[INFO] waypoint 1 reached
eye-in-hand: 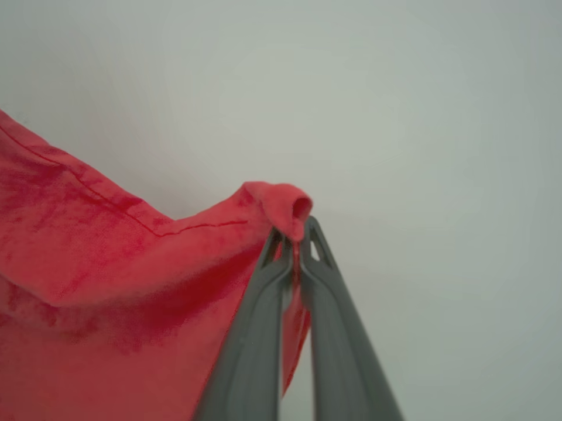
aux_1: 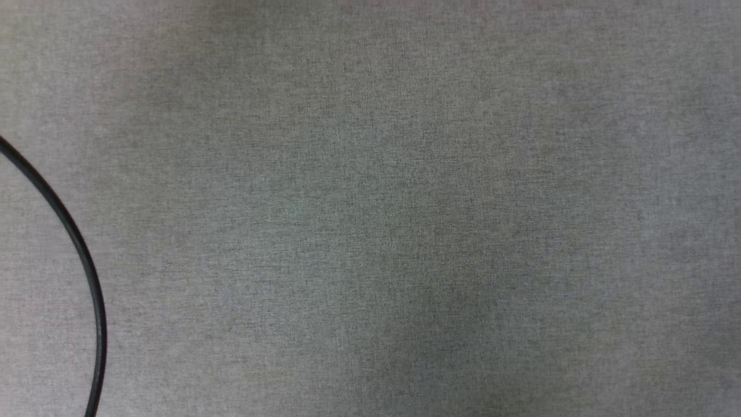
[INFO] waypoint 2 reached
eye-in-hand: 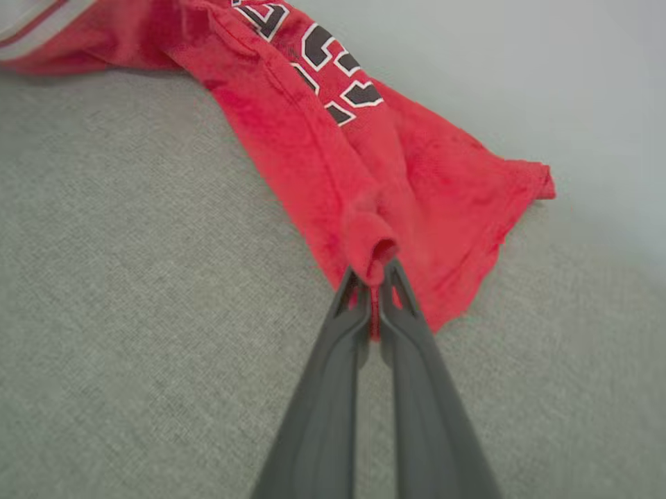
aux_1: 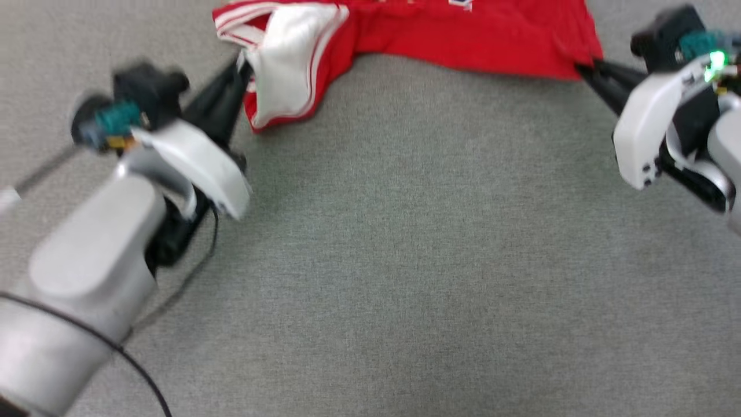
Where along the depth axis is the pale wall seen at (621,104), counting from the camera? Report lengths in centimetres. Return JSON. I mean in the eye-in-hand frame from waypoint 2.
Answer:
{"result_cm": 29.5}
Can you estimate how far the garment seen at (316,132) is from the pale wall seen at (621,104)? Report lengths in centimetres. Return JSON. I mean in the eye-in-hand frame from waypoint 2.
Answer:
{"result_cm": 31.2}
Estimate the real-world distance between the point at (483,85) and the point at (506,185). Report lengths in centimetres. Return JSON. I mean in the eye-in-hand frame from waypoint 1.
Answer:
{"result_cm": 11.0}
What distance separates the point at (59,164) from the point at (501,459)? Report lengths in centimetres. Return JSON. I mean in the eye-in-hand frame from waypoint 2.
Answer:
{"result_cm": 29.2}
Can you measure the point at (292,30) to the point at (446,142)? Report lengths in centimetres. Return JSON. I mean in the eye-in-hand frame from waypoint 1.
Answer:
{"result_cm": 21.4}
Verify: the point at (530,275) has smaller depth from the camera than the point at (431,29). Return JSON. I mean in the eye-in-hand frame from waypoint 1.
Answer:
{"result": false}
